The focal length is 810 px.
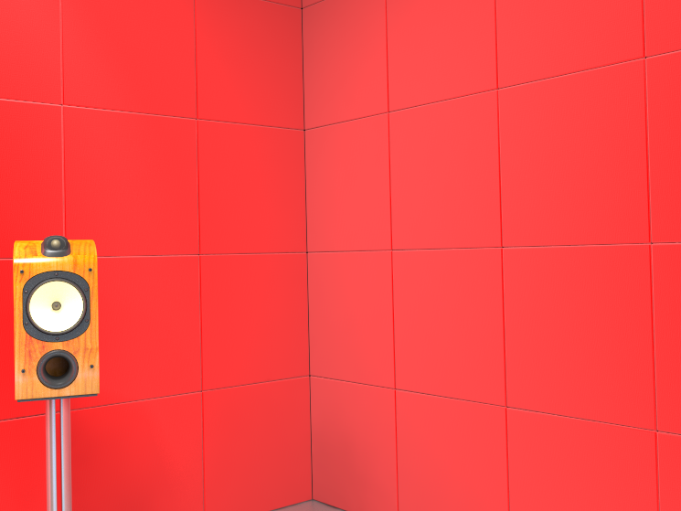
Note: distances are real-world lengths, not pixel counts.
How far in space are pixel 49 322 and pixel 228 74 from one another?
134 centimetres

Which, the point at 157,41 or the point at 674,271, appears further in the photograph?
the point at 157,41

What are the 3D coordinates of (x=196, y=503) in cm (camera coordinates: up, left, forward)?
(-90, 52, 296)

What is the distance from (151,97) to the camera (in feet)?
9.39

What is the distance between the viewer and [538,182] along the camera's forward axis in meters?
2.43

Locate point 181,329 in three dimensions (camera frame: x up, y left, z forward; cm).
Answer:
(-27, 57, 293)

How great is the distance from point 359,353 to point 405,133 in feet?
2.77

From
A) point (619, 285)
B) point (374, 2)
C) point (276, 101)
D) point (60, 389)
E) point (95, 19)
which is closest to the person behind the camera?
point (60, 389)

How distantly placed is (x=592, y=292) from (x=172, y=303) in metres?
1.45

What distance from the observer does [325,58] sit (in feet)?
10.5

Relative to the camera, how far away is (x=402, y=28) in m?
2.86

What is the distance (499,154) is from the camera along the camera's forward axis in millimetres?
2541

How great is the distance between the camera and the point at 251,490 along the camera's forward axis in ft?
10.2

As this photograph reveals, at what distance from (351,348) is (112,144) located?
45.2 inches

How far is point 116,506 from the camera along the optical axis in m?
2.77

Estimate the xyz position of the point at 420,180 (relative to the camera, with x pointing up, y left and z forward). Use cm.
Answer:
(26, -28, 280)

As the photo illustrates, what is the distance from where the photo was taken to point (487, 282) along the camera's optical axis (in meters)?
2.59

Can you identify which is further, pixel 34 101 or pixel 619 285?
pixel 34 101

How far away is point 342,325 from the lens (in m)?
3.14

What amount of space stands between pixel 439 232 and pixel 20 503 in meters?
1.59

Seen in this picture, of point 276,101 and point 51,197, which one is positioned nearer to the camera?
point 51,197

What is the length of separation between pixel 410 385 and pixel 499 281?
1.80 ft

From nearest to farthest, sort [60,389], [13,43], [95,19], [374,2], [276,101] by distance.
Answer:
[60,389] < [13,43] < [95,19] < [374,2] < [276,101]
